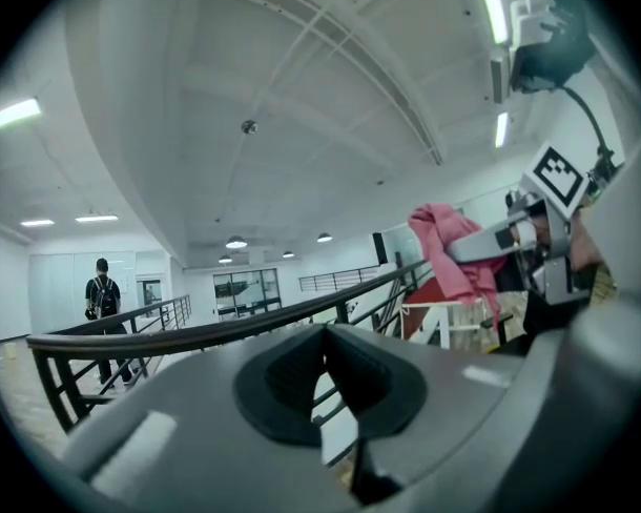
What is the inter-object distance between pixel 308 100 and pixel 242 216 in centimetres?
414.3

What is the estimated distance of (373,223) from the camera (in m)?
5.09

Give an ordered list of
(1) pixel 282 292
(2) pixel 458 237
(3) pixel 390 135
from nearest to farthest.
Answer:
(2) pixel 458 237
(3) pixel 390 135
(1) pixel 282 292

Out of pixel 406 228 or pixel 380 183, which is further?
pixel 406 228

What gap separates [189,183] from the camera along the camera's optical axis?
9.022 ft

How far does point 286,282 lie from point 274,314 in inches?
291.74

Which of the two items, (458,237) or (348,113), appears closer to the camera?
(458,237)

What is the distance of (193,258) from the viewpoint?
577.5 cm

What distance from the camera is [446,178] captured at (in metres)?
3.29

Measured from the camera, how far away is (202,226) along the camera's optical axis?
4.67 metres

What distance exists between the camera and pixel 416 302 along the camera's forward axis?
1.13 metres

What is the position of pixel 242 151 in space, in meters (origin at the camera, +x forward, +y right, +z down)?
(2.450, -1.499, -1.975)

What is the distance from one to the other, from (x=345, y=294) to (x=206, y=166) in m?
3.58

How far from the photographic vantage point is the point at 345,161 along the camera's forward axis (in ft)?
11.02

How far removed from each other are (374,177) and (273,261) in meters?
5.99

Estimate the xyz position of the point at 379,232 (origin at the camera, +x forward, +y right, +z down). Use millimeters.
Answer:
(6284, 2473, -968)

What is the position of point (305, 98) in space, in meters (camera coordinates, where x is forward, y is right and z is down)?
(1.631, -0.215, -2.257)

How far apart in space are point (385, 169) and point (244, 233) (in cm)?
576.3

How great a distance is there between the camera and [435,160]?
10.212 ft

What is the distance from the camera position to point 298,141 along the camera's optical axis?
253.7cm

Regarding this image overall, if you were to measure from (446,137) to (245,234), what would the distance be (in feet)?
24.40

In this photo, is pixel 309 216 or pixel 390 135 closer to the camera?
pixel 390 135

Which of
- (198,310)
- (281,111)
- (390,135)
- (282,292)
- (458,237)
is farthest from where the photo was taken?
(282,292)
